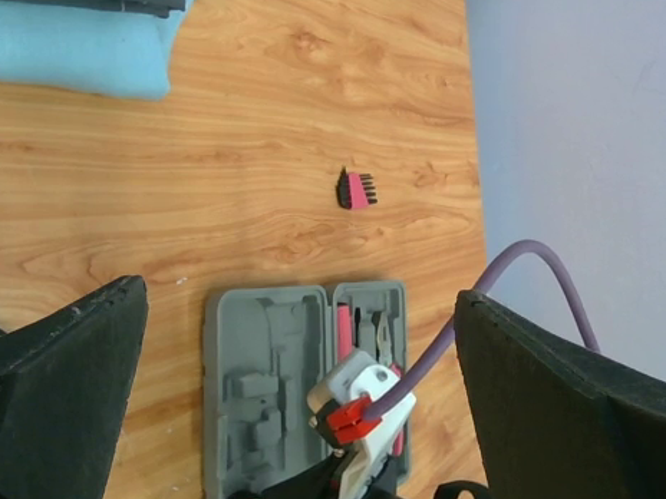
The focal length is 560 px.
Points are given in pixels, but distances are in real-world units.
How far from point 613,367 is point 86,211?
31.7 cm

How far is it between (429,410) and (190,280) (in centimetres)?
37.8

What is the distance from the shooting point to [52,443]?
9.6cm

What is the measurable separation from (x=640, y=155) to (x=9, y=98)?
0.724 metres

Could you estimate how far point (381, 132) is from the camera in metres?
0.605

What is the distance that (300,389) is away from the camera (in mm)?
472

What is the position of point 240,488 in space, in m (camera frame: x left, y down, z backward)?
(0.069, 0.177, -0.418)

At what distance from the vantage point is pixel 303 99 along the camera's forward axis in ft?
1.656

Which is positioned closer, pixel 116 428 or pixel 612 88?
pixel 116 428

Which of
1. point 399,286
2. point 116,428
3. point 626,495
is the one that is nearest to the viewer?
point 626,495

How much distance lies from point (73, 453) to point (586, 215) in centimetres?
78.9

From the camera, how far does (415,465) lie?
2.085ft

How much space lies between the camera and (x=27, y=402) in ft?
0.283

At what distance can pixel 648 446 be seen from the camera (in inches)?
2.66

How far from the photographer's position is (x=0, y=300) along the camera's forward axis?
298 mm

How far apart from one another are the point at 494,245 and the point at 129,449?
645 mm

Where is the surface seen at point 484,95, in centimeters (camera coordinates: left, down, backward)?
(-22.7, -23.3, -84.7)

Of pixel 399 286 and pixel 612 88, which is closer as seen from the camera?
pixel 399 286

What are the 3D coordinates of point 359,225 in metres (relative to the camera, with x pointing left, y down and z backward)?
(-0.026, -0.024, -0.567)

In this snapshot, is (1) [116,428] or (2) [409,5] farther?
(2) [409,5]

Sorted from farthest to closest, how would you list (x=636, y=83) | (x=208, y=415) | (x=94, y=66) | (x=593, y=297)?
(x=593, y=297)
(x=636, y=83)
(x=208, y=415)
(x=94, y=66)

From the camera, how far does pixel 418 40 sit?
26.82 inches

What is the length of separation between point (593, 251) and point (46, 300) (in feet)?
2.296
